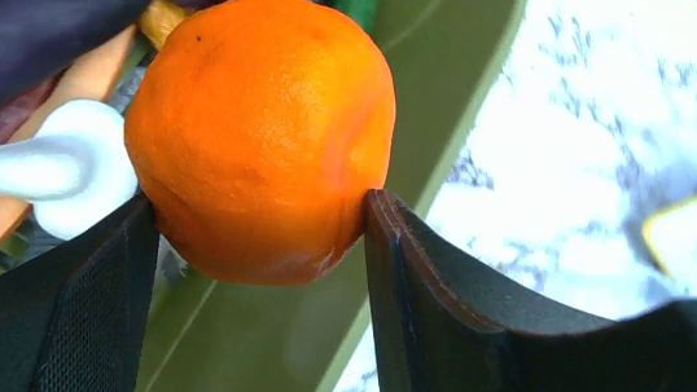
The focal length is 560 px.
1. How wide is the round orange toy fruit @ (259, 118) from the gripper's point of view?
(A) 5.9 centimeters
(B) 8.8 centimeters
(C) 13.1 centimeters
A
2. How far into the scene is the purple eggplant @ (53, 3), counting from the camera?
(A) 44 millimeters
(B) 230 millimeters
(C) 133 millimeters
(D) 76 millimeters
B
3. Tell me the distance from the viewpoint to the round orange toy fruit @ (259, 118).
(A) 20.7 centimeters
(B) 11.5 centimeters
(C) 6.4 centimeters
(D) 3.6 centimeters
B
